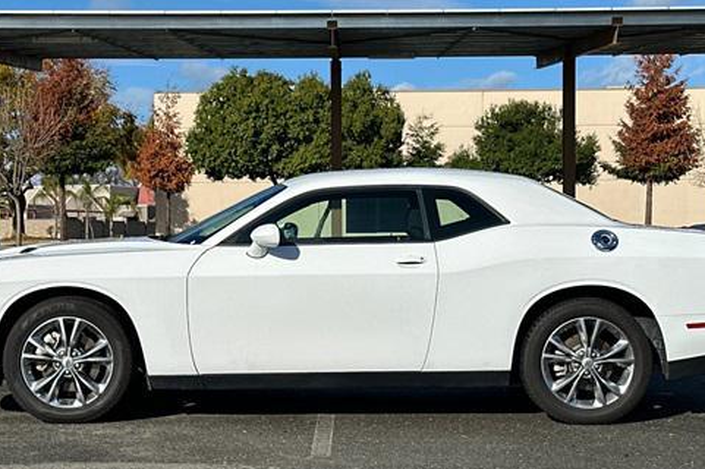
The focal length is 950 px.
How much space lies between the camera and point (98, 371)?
233 inches

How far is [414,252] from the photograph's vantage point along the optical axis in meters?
5.84

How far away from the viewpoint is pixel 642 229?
238 inches

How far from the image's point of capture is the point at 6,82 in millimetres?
37578

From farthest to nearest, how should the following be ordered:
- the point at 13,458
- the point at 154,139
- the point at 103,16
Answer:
the point at 154,139 > the point at 103,16 > the point at 13,458

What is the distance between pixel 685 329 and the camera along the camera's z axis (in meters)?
5.89

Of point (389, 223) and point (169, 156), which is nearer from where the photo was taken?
point (389, 223)

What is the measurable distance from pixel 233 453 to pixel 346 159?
122 ft

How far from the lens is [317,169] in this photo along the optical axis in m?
43.1

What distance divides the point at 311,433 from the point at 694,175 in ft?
156

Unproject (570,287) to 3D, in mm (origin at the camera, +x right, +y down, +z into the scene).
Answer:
(1353, 332, 5891)

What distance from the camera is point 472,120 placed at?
52.0 metres

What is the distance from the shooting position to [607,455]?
527 cm

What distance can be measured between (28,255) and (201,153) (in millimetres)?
39063

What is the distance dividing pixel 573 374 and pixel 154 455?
2579mm

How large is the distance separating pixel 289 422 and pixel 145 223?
5327cm

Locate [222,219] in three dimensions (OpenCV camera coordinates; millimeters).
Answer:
(-856, -101, 6227)

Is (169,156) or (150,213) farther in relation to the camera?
(150,213)

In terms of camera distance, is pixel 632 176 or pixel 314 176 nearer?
pixel 314 176

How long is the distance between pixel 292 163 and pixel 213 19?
81.7 feet

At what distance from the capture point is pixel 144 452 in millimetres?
5311

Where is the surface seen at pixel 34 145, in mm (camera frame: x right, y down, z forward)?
(-11603, -3233, 34609)

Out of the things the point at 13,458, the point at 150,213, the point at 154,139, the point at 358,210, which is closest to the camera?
the point at 13,458
